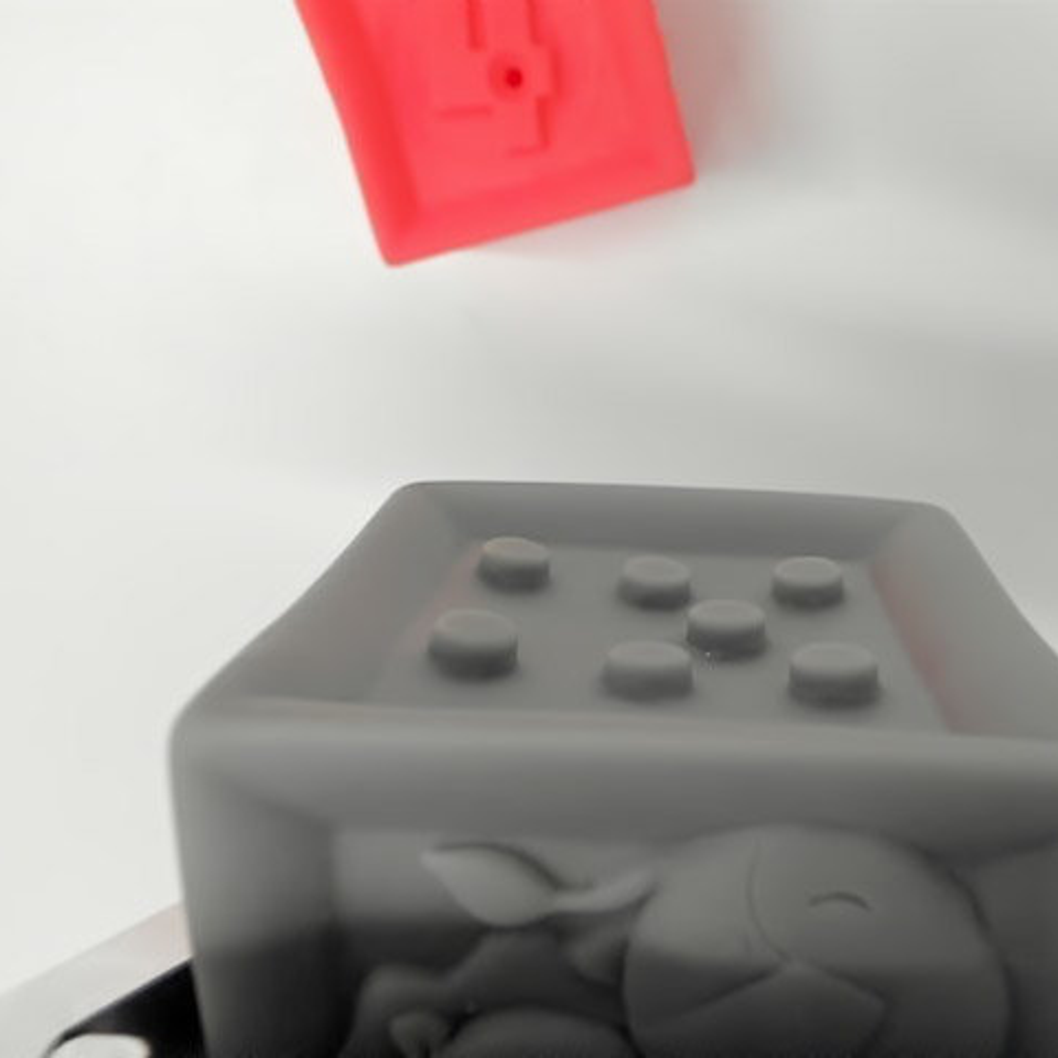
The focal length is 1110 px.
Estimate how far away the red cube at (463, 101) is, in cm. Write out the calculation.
Actual size: about 5.3 cm
Edges: (347, 132), (663, 49)
Size in the image = sqrt((663 - 347)^2 + (132 - 49)^2) = 327 px
Depth = focal length * actual size / size in the image = 1110 * 5.3 / 327 = 18.0 cm
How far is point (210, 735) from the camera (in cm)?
6.8
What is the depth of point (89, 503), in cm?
25.4
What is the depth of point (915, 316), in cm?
24.1
